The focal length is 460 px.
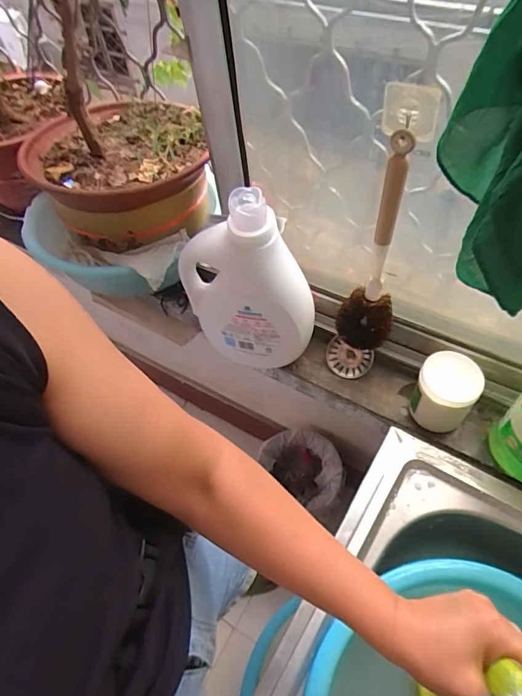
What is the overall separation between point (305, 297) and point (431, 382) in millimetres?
211

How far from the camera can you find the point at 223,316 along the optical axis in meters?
0.682

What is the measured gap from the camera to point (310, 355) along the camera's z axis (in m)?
0.777

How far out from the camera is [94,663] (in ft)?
1.013

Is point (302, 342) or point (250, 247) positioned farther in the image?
point (302, 342)

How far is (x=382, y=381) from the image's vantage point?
0.749 metres

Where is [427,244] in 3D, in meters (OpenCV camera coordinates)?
(0.270, -0.168, 0.745)

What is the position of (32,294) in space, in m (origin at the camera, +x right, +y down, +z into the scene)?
(-0.123, -0.029, 0.247)

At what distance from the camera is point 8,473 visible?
22.9 cm

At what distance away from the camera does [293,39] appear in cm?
60.6

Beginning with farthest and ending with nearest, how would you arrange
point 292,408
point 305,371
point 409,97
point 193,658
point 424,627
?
point 292,408
point 305,371
point 409,97
point 193,658
point 424,627

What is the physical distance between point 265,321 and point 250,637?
0.886 metres

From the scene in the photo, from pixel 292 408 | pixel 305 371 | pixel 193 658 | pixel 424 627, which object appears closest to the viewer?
pixel 424 627

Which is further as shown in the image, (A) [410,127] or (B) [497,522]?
(B) [497,522]

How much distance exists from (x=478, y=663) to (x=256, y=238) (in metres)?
0.457

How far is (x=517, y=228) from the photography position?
31.6 centimetres

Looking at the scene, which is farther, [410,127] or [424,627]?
[410,127]

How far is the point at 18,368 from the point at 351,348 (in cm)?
58.4

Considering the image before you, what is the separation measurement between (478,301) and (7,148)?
2.856ft

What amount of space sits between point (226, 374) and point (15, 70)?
0.803 metres

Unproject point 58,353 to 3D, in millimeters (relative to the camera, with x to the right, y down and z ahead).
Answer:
(-114, 3, 257)

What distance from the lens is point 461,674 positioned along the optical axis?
12.94 inches

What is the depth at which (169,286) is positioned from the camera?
793mm
